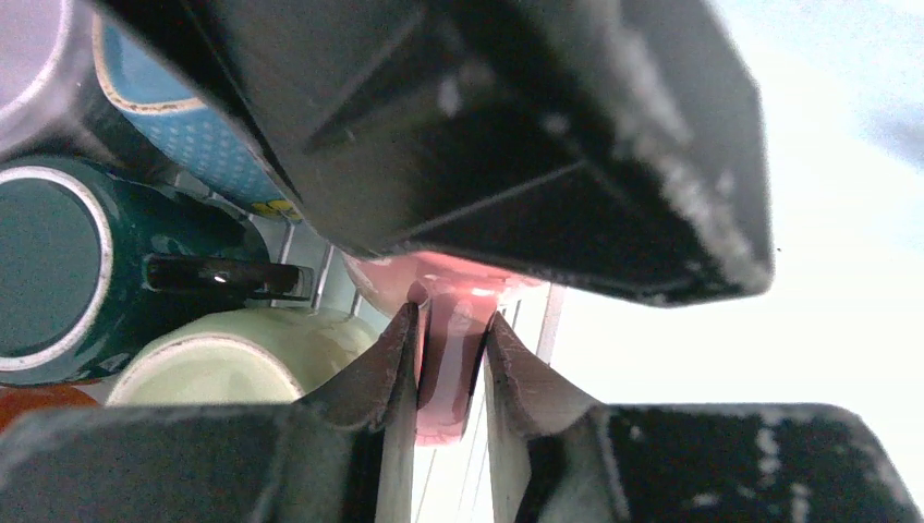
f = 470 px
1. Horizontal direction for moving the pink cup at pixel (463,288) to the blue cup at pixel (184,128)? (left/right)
left
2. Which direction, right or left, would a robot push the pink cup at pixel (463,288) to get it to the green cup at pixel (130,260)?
left
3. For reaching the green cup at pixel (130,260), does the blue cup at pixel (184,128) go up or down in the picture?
down
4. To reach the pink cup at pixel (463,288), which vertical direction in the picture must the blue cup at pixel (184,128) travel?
down
